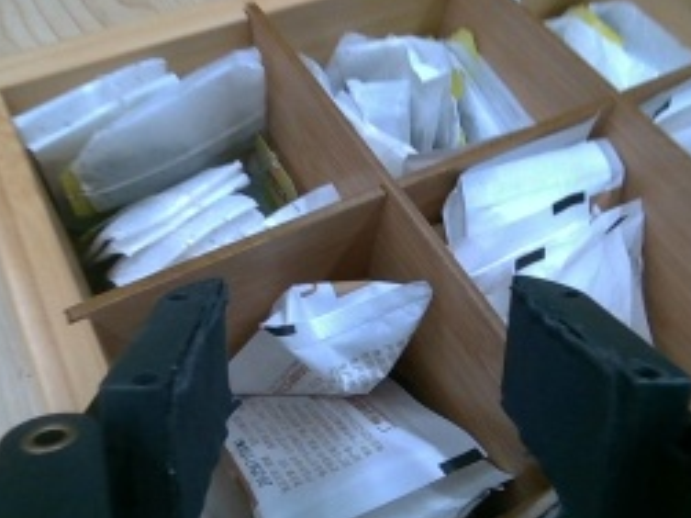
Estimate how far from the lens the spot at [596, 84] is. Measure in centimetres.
About 16.0cm.
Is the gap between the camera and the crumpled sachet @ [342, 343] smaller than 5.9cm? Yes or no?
No.
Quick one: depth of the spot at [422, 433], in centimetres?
About 13.2cm.
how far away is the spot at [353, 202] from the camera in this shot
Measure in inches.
About 5.2in.
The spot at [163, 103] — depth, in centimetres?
About 14.8cm.
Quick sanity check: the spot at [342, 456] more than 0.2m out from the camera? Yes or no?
No.
